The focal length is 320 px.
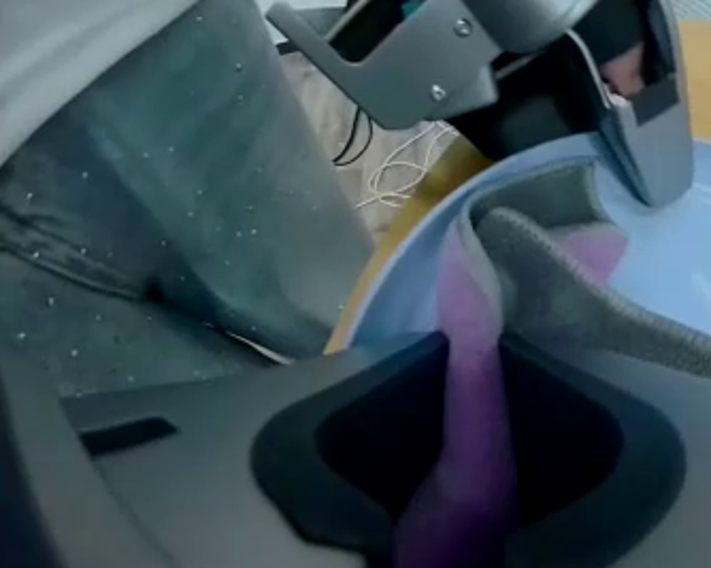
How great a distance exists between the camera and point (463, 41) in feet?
0.24

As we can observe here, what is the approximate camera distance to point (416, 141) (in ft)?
3.98

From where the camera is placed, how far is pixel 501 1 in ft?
0.18

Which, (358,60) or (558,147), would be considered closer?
(358,60)

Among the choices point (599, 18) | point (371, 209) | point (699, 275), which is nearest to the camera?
point (599, 18)

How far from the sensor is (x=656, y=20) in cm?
4.4

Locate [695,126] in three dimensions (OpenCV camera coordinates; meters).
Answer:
(0.223, -0.093, 0.115)

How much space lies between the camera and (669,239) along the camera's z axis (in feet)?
0.33

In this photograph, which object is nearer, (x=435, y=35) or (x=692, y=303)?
(x=435, y=35)

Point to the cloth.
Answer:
[537, 273]

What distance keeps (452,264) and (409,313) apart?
3.3 centimetres

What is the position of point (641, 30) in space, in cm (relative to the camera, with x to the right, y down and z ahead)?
(8.7, -7.8, 5.1)

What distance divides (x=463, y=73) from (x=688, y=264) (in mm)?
138

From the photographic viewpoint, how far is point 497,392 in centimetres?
9.4

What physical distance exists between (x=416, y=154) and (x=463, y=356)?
1.23m

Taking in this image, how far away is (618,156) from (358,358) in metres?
0.12

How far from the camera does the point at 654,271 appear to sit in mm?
105

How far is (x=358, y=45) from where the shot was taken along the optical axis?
8.4cm
